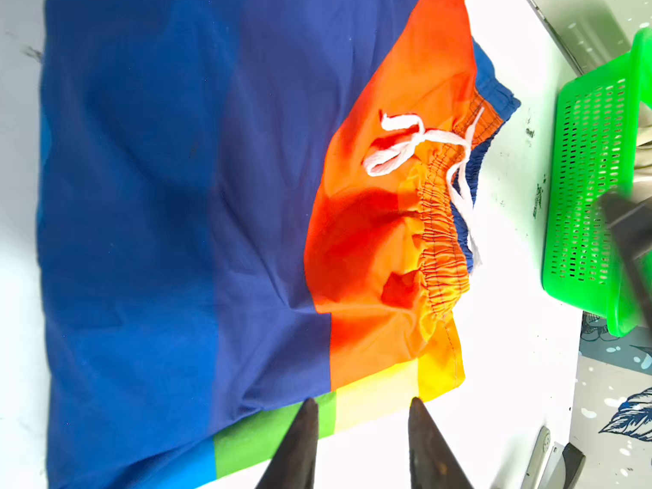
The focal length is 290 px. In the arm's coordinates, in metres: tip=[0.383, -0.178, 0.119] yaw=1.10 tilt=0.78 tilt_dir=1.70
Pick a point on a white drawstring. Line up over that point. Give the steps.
White drawstring: at (384, 161)
Going straight down, the gripper lands at: (272, 346)
Gap right in the picture ~ 0.066 m
Gap up in the picture ~ 0.093 m
Picture right, in the arm's axes = (cos(yaw), sin(yaw)) = (cos(1.10), sin(1.10)) = (0.454, 0.891)
Picture up, in the arm's axes = (-sin(yaw), cos(yaw)) = (-0.891, 0.454)
Move = gap right * picture right + gap up * picture up = 0.066 * (0.454, 0.891) + 0.093 * (-0.891, 0.454) = (-0.053, 0.101) m
New position = tip + move = (0.383, -0.178) + (-0.053, 0.101) = (0.330, -0.077) m
Distance to move = sqrt((-0.053)**2 + 0.101**2) = 0.114 m
Lined up before moving (within 0.02 m)? 0.114 >= 0.02, so no
